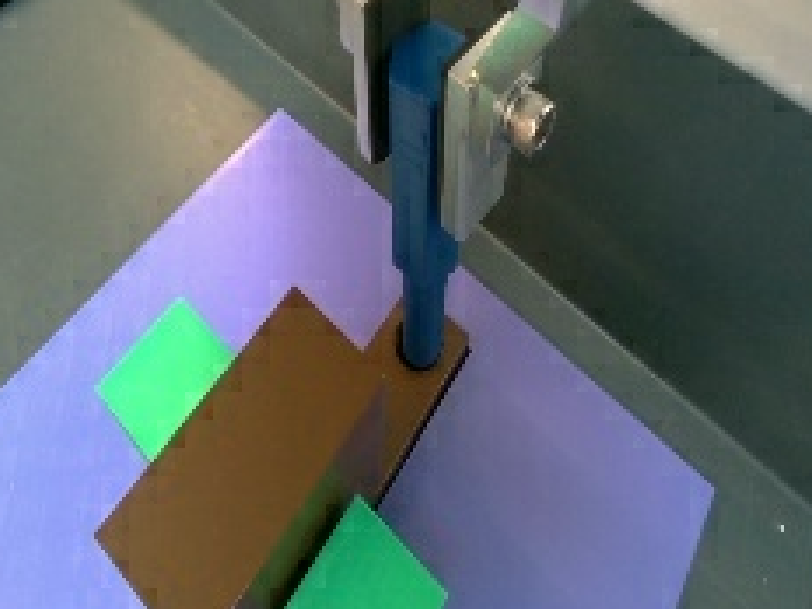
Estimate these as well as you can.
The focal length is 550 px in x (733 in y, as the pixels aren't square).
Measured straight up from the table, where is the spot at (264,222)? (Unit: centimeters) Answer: around 5.3 centimeters
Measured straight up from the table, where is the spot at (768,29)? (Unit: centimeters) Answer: around 21.6 centimeters
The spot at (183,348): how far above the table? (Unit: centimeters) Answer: around 10.9 centimeters
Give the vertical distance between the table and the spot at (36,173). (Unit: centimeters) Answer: around 0.0 centimeters
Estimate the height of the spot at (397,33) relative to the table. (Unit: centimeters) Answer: around 16.4 centimeters
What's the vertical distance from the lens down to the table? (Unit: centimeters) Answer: around 25.3 centimeters
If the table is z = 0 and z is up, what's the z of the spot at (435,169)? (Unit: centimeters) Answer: around 14.7 centimeters
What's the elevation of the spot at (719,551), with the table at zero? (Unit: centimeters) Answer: around 0.0 centimeters
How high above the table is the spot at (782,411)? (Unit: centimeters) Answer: around 2.5 centimeters
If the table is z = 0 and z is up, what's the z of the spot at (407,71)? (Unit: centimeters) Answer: around 16.3 centimeters
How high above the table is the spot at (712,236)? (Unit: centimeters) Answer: around 6.3 centimeters
